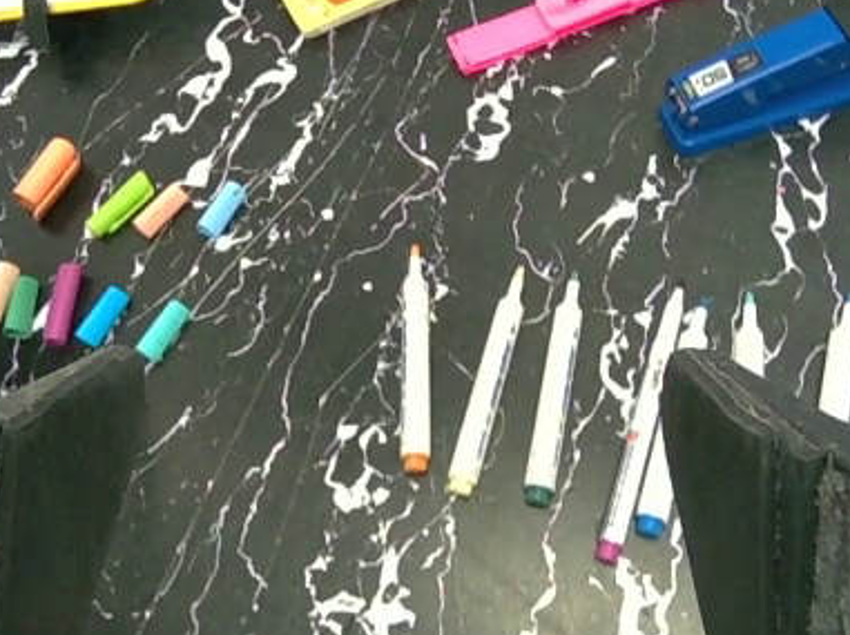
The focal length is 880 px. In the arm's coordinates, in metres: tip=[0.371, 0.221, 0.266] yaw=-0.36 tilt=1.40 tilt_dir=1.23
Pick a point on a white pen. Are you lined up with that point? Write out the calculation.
White pen: pixel (471, 451)
Going straight down, the gripper lands at: (507, 596)
Gap right in the picture: about -0.012 m
Gap up in the picture: about 0.058 m
Picture right, in the arm's axes = (cos(yaw), sin(yaw)) = (cos(-0.36), sin(-0.36)) = (0.936, -0.352)
Picture up, in the arm's axes = (-sin(yaw), cos(yaw)) = (0.352, 0.936)
Move = gap right * picture right + gap up * picture up = -0.012 * (0.936, -0.352) + 0.058 * (0.352, 0.936) = (0.009, 0.059) m
Target = tip + move = (0.371, 0.221) + (0.009, 0.059) = (0.380, 0.280) m
Distance to move = sqrt(0.009^2 + 0.059^2) = 0.060 m
Lined up (within 0.02 m)? 0.060 >= 0.02, so no
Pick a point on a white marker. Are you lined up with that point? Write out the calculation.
White marker: pixel (416, 379)
Going straight down, the gripper lands at: (507, 596)
Gap right in the picture: about -0.036 m
Gap up in the picture: about 0.093 m
Picture right, in the arm's axes = (cos(yaw), sin(yaw)) = (cos(-0.36), sin(-0.36)) = (0.936, -0.352)
Picture up, in the arm's axes = (-sin(yaw), cos(yaw)) = (0.352, 0.936)
Move = gap right * picture right + gap up * picture up = -0.036 * (0.936, -0.352) + 0.093 * (0.352, 0.936) = (-0.001, 0.100) m
Target = tip + move = (0.371, 0.221) + (-0.001, 0.100) = (0.370, 0.321) m
Distance to move = sqrt((-0.001)^2 + 0.100^2) = 0.100 m
Lined up (within 0.02 m)? 0.100 >= 0.02, so no
